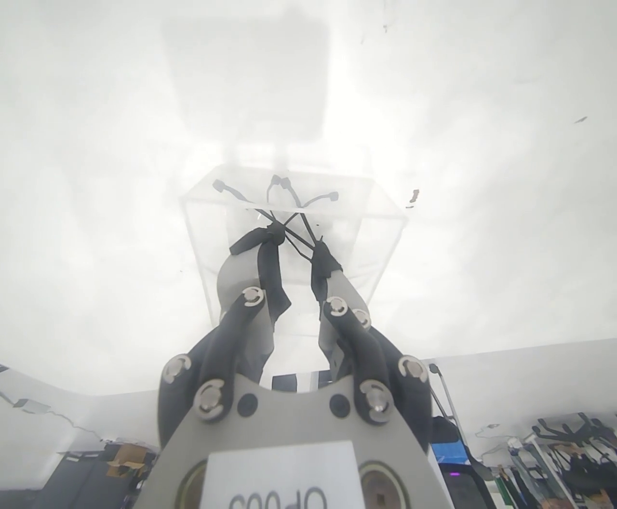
(1) Range to point (103,434)?
Solution: 307.4 cm.
(2) Tell me the distance between point (495,395) and point (239,49).
Solution: 309.1 cm.
(3) What's the range from the camera to point (284,88)?
Solution: 9.7 cm.
(4) How far would I have to move to get from point (284,88) to point (322,486) in a straight line?
Solution: 13.4 cm.
(5) Between point (103,434) and point (420,110), how far is it?
Solution: 488.3 cm.
(6) Is it point (420,110) or point (322,486) that's farther from the camera?
Solution: Point (420,110).
(7) Estimate how far from the lens point (527,135) is.
Solution: 10.7 cm.
